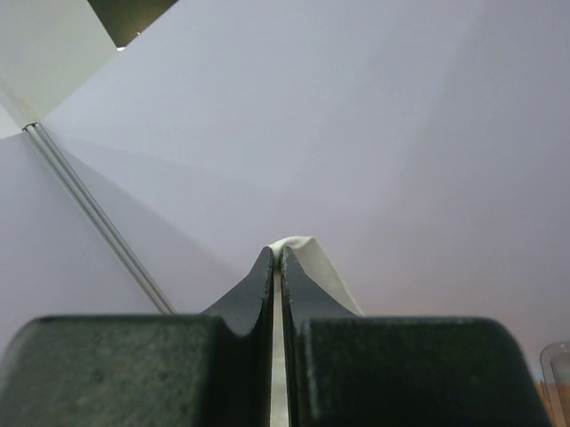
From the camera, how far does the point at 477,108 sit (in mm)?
509

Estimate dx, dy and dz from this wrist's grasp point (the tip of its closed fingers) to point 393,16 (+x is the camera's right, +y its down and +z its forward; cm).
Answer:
(16.3, -30.3, 34.3)

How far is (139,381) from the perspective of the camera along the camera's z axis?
3.0 cm

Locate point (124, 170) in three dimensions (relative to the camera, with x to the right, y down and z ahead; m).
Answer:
(-0.383, -0.102, 0.839)

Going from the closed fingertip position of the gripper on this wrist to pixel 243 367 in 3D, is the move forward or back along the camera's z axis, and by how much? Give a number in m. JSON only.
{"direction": "back", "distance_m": 0.102}

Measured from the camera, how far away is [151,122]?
73.9 cm

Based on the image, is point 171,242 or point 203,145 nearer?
point 203,145

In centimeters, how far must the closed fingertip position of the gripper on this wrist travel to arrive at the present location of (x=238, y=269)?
73.2

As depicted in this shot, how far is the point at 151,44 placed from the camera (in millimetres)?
646

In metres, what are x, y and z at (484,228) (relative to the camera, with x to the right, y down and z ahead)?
(0.351, 0.028, 0.588)

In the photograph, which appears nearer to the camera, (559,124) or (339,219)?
(559,124)

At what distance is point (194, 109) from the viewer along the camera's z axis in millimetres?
685

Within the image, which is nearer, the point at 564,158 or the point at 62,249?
the point at 564,158

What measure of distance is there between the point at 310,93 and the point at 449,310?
50.9cm

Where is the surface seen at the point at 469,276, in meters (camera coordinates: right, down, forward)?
(0.354, 0.121, 0.642)

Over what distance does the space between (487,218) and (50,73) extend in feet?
4.500

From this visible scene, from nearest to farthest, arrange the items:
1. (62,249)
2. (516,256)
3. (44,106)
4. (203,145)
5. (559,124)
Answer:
(559,124), (516,256), (203,145), (62,249), (44,106)

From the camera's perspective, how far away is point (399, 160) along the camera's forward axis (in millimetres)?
588

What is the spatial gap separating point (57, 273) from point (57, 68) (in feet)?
2.539

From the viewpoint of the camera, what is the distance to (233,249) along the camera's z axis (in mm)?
837

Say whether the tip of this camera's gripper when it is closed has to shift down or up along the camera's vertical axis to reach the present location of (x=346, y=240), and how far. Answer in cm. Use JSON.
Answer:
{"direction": "down", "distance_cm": 3.8}

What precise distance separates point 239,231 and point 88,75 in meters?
0.972

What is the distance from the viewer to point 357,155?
2.004 ft

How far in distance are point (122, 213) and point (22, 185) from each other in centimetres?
23.5

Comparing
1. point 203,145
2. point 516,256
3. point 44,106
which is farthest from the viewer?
point 44,106

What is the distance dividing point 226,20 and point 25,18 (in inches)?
39.55

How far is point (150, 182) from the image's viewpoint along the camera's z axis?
2.715 feet
